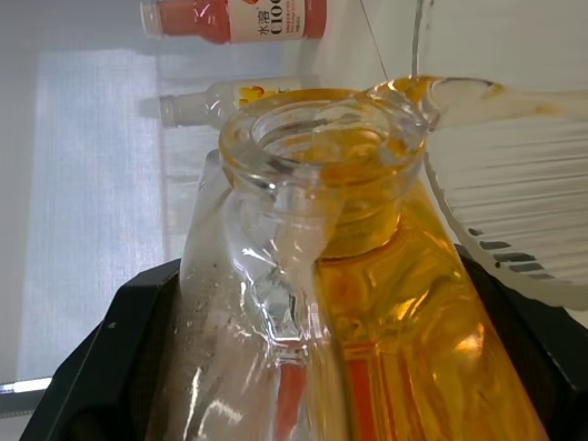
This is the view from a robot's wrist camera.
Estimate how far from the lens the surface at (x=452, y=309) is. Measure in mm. Approximately 75 mm.
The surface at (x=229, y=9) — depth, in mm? Approximately 466 mm.
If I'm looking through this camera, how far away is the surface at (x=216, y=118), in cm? Approximately 52.3 cm.
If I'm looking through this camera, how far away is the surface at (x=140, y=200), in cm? Approximately 73.2 cm.
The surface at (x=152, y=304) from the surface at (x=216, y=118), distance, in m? Approximately 0.476 m.
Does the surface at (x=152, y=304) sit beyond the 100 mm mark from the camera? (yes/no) No.
